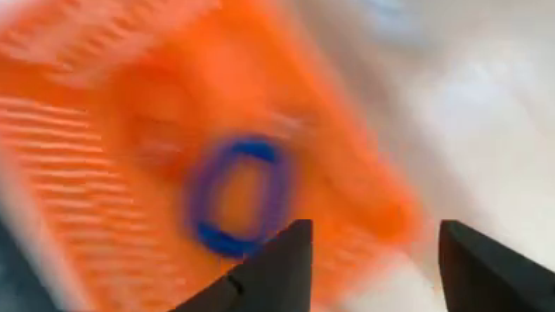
Input: is the point at (38, 137) closer than 10 inches to the camera
Output: Yes.
Input: How far does the camera sit from the point at (493, 186) in inches?
Output: About 7.8 inches.
Input: Which is at less depth: the point at (547, 148) or the point at (500, 248)?
Output: The point at (500, 248).
Input: Depth reading at the point at (403, 47) in inches?
Output: About 8.3 inches.
